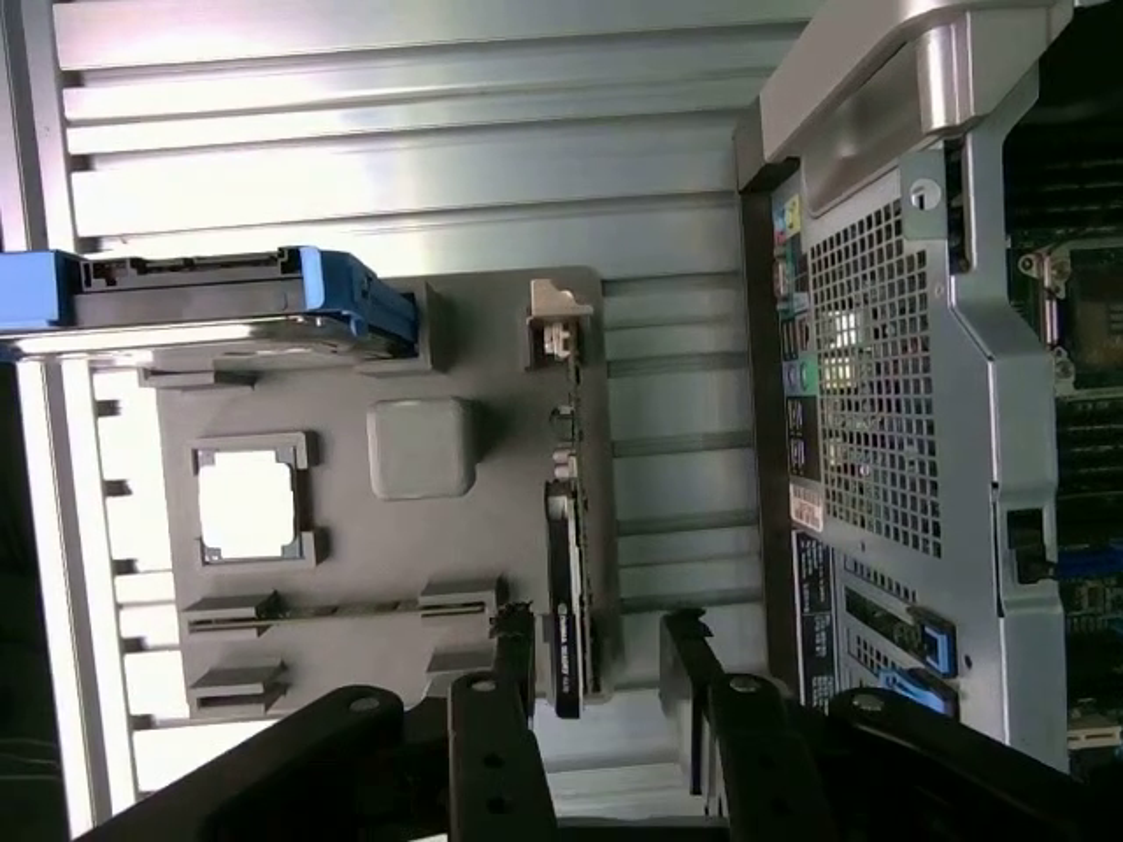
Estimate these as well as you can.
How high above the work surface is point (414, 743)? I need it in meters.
0.247 meters

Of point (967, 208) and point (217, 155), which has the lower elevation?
Point (217, 155)

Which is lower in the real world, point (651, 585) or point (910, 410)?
Point (651, 585)

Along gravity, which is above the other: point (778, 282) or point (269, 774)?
Point (269, 774)

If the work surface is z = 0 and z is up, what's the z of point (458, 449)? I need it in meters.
0.144 meters

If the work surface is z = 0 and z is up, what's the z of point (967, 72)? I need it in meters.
0.161 meters

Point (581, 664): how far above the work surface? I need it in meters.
0.076 meters

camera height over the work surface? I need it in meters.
0.341 meters

